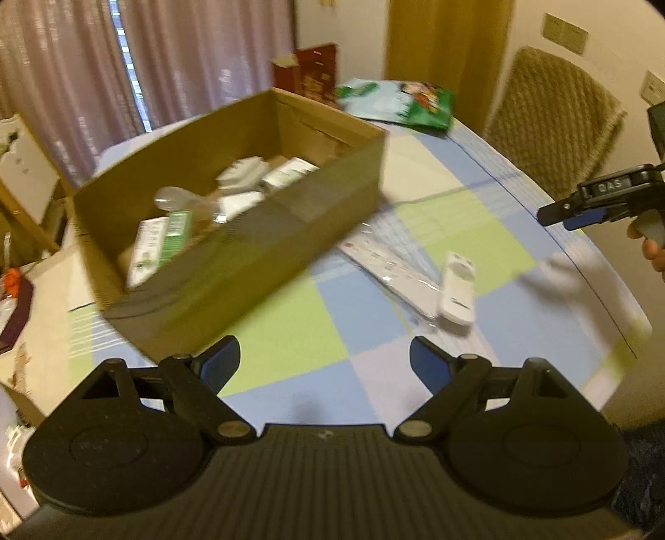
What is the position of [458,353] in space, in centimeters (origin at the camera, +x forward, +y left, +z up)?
(28.8, -13.6, -9.1)

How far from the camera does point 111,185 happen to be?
1.011 ft

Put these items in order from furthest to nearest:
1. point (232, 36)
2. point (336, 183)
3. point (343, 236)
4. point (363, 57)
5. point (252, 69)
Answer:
point (252, 69)
point (232, 36)
point (363, 57)
point (343, 236)
point (336, 183)

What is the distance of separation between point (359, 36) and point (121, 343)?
96.8 centimetres

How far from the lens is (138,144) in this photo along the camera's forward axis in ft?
1.828

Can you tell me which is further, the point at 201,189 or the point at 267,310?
the point at 201,189

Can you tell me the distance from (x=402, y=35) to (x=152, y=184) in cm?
72.4

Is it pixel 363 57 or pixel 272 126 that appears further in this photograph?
pixel 363 57

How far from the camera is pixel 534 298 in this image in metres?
0.323

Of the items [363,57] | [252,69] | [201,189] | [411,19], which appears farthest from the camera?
[252,69]

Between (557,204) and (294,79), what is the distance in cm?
41.9

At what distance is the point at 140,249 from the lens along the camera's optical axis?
344 millimetres

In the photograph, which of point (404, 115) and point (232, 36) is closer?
point (404, 115)

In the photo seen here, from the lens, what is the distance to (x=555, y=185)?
2.405 feet

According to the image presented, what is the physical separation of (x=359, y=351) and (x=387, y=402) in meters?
0.058

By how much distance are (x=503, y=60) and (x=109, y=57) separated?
159.6 cm

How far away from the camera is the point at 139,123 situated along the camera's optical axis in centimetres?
121.4

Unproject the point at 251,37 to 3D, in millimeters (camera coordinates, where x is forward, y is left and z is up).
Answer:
(1133, 349, 1064)

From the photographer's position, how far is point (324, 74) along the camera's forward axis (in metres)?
0.469

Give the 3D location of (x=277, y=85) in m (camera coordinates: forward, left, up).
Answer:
(0.475, 0.086, 0.316)

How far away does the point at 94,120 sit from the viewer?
107.0 centimetres

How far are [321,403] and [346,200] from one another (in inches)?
8.33

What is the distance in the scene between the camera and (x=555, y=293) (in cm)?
32.5
